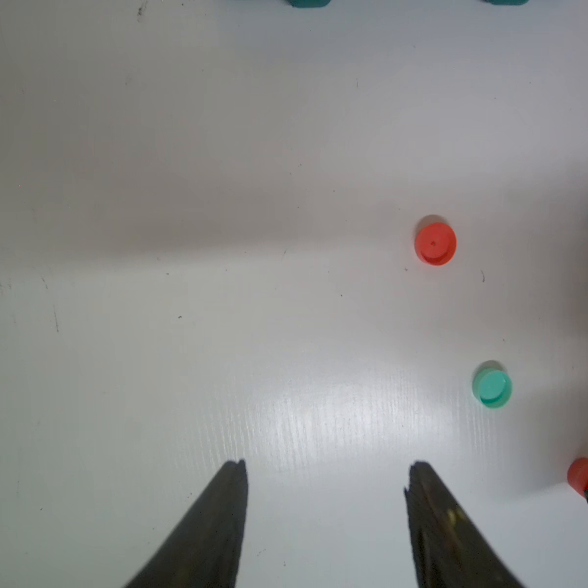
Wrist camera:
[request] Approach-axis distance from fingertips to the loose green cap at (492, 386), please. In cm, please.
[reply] 12.1cm
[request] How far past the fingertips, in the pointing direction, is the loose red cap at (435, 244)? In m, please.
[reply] 0.146m
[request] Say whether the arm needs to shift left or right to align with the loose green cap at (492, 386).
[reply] Right
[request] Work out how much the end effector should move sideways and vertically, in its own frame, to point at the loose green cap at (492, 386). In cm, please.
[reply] Right by 11.9cm, down by 7.6cm
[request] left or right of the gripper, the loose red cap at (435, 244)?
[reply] Right
